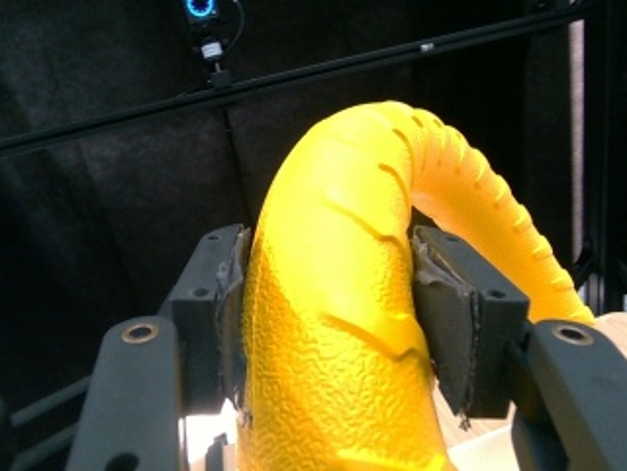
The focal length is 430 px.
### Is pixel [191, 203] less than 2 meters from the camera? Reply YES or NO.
YES.

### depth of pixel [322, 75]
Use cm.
About 103.5 centimeters.

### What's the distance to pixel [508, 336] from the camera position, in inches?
About 2.9 inches.

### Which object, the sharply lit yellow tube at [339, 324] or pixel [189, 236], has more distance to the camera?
Pixel [189, 236].

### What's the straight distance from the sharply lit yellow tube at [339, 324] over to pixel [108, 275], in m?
About 1.201 meters.

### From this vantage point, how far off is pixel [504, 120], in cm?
About 128.2 centimeters.

